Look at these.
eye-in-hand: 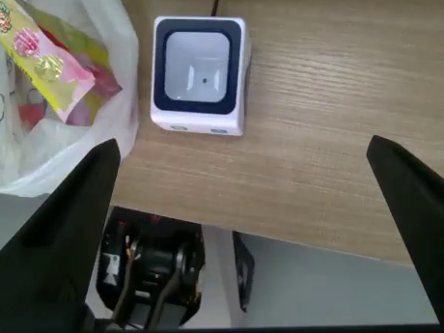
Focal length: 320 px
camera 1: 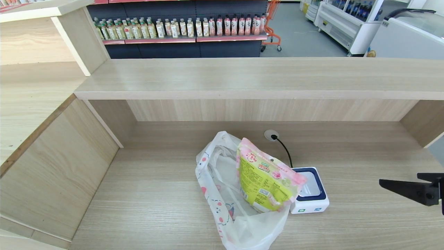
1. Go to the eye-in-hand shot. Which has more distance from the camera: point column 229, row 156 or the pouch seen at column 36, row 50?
Point column 229, row 156
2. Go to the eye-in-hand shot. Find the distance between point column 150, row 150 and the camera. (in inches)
15.0 inches
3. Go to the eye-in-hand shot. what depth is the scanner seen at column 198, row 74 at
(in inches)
12.1 inches
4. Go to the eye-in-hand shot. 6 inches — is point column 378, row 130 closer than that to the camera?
No
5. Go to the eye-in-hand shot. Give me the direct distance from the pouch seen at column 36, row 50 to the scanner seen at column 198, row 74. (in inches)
5.5 inches
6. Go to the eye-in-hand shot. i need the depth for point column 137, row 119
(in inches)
14.9 inches
